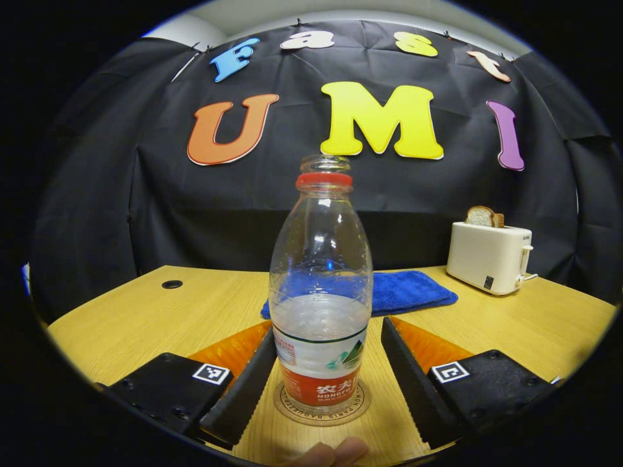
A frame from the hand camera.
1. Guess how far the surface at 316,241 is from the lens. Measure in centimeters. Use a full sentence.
The distance between the lens and the surface at 316,241 is 9.7 centimeters.
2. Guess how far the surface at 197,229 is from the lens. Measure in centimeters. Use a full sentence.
The distance between the lens and the surface at 197,229 is 51.4 centimeters.
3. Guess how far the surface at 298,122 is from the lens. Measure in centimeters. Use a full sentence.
The distance between the lens and the surface at 298,122 is 47.8 centimeters.
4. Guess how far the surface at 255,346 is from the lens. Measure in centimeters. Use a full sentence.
The distance between the lens and the surface at 255,346 is 10.7 centimeters.
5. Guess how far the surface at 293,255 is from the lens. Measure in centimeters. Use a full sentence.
The distance between the lens and the surface at 293,255 is 9.9 centimeters.
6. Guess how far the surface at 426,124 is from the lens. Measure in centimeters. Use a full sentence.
The distance between the lens and the surface at 426,124 is 44.9 centimeters.
